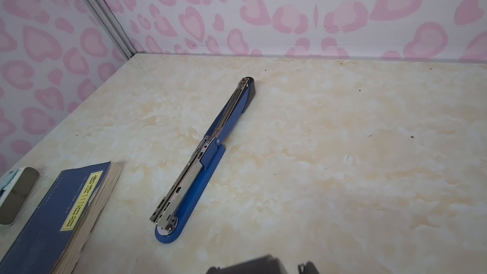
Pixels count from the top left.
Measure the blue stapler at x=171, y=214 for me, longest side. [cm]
In real life, the blue stapler at x=171, y=214 is about 27.7 cm long.
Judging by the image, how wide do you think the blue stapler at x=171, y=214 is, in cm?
The breadth of the blue stapler at x=171, y=214 is about 3.9 cm.
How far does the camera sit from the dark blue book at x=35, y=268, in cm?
From the lens, the dark blue book at x=35, y=268 is about 27.2 cm away.
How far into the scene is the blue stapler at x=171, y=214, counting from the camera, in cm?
From the viewpoint of this photo, the blue stapler at x=171, y=214 is 26.4 cm away.
